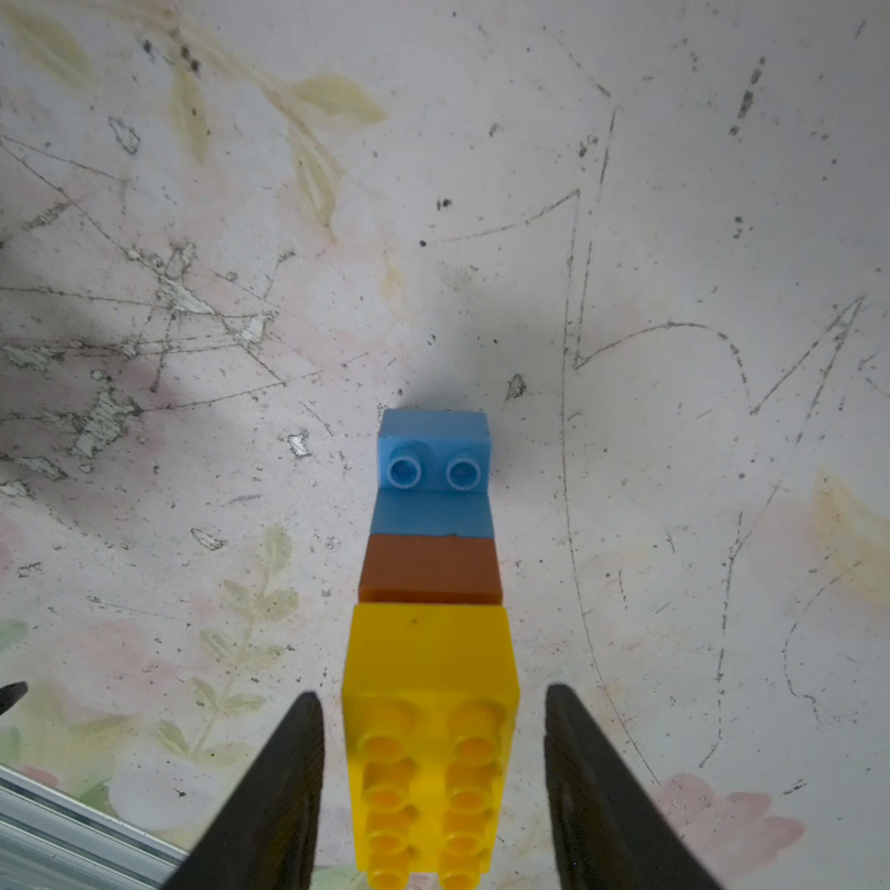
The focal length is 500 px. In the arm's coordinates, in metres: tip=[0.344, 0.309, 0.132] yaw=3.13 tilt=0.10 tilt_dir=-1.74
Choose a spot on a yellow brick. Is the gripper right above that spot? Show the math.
Yellow brick: pixel (432, 661)
Spot straight below the gripper: (431, 721)
Gap right in the picture ≈ 0.001 m
Gap up in the picture ≈ 0.011 m
Picture right, in the arm's axes = (cos(yaw), sin(yaw)) = (cos(3.13), sin(3.13)) = (-1.000, 0.012)
Picture up, in the arm's axes = (-sin(yaw), cos(yaw)) = (-0.012, -1.000)
Move = gap right × picture right + gap up × picture up = 0.001 × (-1.000, 0.012) + 0.011 × (-0.012, -1.000) = (-0.001, -0.011) m
Target = tip + move = (0.344, 0.309) + (-0.001, -0.011) = (0.343, 0.298) m
Distance to move = √((-0.001)² + (-0.011)²) = 0.011 m
Lined up (within 0.02 m)? 0.011 < 0.02, so yes
